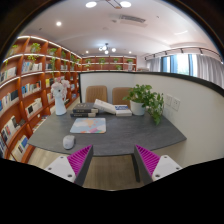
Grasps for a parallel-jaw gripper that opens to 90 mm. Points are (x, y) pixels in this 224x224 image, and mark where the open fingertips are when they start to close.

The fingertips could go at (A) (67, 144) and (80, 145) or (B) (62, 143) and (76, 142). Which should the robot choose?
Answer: B

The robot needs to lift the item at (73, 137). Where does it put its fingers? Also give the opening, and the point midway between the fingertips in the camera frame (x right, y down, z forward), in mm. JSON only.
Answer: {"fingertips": [[62, 144], [76, 141]], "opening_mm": 88, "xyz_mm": [-248, 181, 439]}

